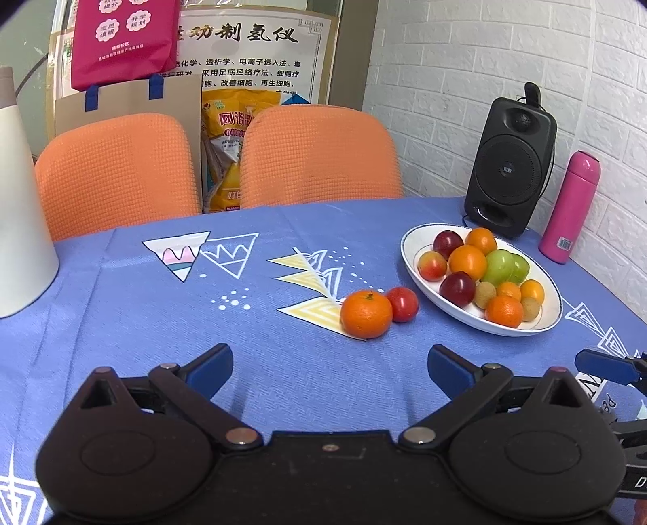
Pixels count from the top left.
* **farther target (the surface at x=419, y=326, the surface at x=111, y=241):** The surface at x=111, y=241.
* **front-most of the surface at x=294, y=387, the surface at x=393, y=155:** The surface at x=294, y=387.
* **lens-to-surface at x=393, y=41 distance:** 75 centimeters.
* **distance from camera to the surface at x=197, y=176:** 69 centimeters.
* **d(the surface at x=393, y=41, the surface at x=197, y=176):** 75 centimeters.
* **measured depth of the surface at x=547, y=381:** 7 centimeters.
* **the surface at x=547, y=381 ↔ the surface at x=393, y=155 distance:** 65 centimeters.
